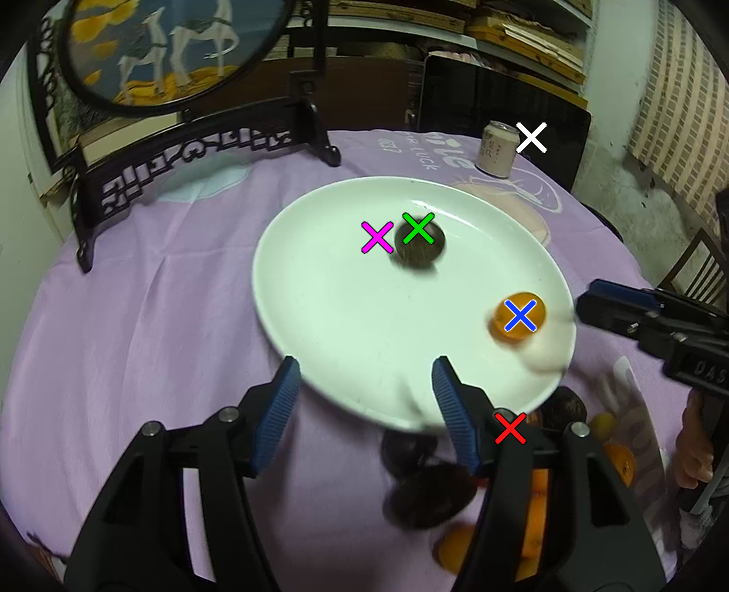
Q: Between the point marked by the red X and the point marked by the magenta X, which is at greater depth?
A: the point marked by the magenta X
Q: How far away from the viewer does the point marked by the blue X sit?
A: 6.7 inches
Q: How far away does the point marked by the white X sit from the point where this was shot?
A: 37.5 inches
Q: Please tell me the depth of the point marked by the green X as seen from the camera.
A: 8.5 inches
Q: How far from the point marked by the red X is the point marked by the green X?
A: 6.9 inches
